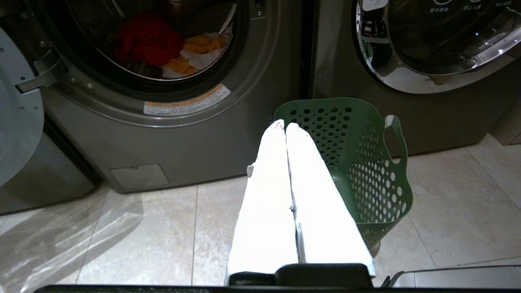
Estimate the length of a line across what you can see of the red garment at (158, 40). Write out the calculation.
Physical size ≈ 23.0 cm
Endpoints: (117, 35), (183, 44)
Size in the image = √((183 - 117)² + (44 - 35)²) = 67 px
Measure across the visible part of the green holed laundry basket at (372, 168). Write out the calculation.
Physical size ≈ 36.0 cm
Endpoints: (322, 99), (405, 214)
Size in the image = √((405 - 322)² + (214 - 99)²) = 142 px
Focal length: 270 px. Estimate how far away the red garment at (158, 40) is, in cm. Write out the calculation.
Depth = focal length × physical size / size in the image = 270 × 23.0 / 67 = 92.7 cm
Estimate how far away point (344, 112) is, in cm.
76.4
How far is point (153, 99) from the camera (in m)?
0.714
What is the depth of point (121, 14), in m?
0.979
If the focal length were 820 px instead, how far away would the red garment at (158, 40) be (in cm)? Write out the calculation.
Depth = focal length × physical size / size in the image = 820 × 23.0 / 67 = 281.5 cm
